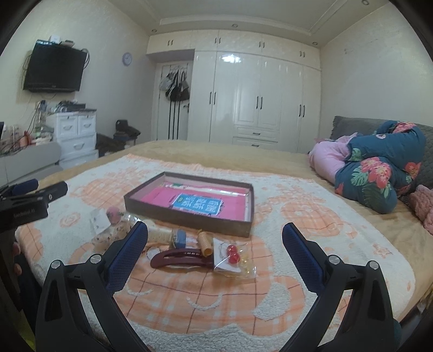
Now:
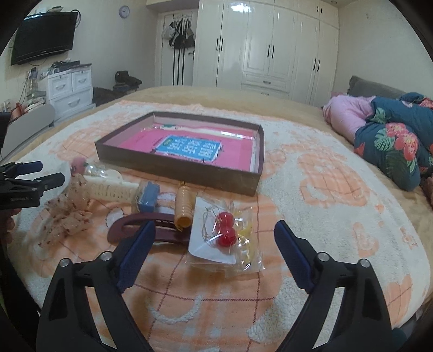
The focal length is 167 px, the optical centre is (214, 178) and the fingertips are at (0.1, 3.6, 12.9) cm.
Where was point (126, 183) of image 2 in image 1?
[162, 230]
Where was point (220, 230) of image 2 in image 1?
[230, 254]
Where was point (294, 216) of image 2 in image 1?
[276, 248]
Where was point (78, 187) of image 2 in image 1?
[128, 230]
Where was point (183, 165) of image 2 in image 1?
[197, 218]
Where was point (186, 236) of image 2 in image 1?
[209, 260]
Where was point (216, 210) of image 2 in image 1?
[226, 244]
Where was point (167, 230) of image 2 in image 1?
[195, 258]
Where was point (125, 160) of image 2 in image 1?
[151, 212]
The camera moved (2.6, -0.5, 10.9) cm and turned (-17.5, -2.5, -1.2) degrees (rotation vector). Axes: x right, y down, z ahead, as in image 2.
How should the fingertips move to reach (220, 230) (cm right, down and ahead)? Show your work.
Same point in image 1: (230, 254)
Lens distortion: too large to triangulate
Estimated depth: about 13.4 cm
Right of the camera = (x - centre x) * depth / focal length = (220 - 214) * 13.4 / 167 = 0.5 cm
Down from the camera = (y - centre y) * depth / focal length = (230 - 178) * 13.4 / 167 = 4.2 cm
Offset = (right, down, depth) - fingertips = (0.5, 4.2, 13.4) - (0.1, 3.6, 12.9) = (0.4, 0.6, 0.5) cm
Between the fingers? yes
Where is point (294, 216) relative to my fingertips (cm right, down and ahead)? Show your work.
Same point in image 1: (276, 248)
Lens distortion: too large to triangulate
Estimated depth: about 19.5 cm
Right of the camera: about 10.3 cm
Down from the camera: about 5.0 cm
Offset = (right, down, depth) - fingertips = (10.3, 5.0, 19.5) - (0.1, 3.6, 12.9) = (10.2, 1.4, 6.6) cm
Between the fingers? no
